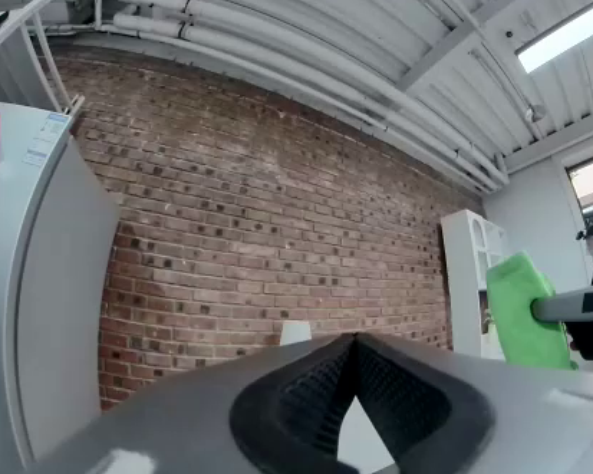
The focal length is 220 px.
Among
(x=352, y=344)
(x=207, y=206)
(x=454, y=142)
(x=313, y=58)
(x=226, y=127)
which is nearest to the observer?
(x=352, y=344)

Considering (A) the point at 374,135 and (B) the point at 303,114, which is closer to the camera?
(B) the point at 303,114

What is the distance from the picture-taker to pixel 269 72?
1.209 meters

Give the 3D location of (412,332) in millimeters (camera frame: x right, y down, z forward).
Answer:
(779, 691, 1300)

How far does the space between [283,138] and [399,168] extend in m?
1.072

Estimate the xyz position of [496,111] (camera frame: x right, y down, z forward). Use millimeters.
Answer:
(2031, -1378, 1449)

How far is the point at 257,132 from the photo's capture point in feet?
4.216

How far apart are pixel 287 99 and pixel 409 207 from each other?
129.4 centimetres

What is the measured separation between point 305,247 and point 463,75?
6.652ft

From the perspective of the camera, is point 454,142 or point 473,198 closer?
point 454,142

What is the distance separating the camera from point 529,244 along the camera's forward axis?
1661 millimetres

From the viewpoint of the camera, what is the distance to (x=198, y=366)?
0.877 meters

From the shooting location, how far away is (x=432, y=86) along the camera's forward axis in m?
1.443

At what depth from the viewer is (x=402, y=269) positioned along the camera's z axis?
4.648 feet

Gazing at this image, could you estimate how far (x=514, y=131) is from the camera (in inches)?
62.31

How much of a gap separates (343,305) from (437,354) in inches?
46.39

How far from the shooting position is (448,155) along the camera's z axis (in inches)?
65.90

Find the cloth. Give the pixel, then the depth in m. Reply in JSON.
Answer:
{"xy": [524, 315], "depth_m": 0.151}
